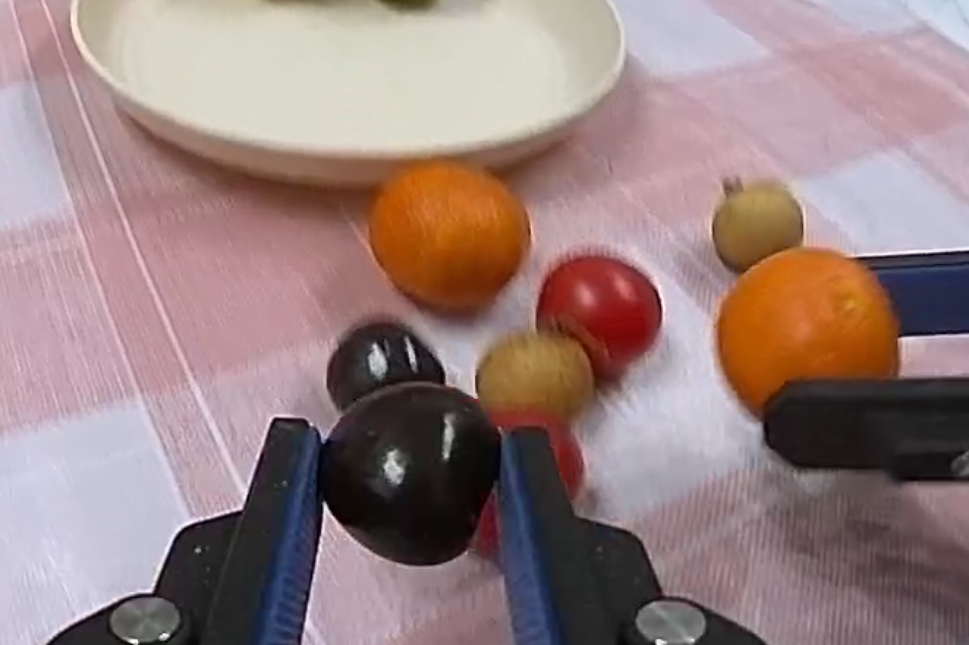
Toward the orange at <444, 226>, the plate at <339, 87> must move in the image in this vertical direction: down.
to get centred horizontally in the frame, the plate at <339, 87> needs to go right.
